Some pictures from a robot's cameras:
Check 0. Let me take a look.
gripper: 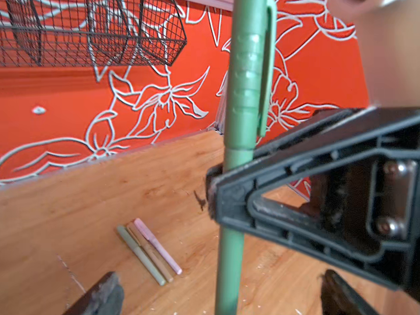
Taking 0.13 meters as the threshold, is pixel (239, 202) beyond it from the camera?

no

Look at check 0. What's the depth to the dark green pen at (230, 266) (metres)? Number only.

0.099

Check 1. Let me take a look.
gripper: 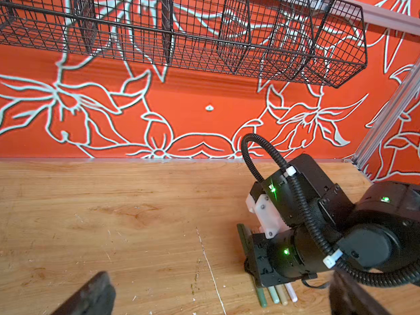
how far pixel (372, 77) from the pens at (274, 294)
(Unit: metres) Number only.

0.597

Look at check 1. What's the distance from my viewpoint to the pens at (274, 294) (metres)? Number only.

0.379

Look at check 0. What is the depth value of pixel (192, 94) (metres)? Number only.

0.750

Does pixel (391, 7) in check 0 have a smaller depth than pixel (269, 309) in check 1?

yes

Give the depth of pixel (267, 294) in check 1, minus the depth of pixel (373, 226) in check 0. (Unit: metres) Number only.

0.298

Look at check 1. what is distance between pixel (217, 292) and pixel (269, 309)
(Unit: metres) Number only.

0.088

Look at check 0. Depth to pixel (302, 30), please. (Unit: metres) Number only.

0.627

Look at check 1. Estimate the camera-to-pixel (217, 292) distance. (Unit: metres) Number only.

0.374

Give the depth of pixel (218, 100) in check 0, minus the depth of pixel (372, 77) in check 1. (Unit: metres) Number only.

0.250

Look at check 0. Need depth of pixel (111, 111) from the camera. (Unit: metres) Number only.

0.583

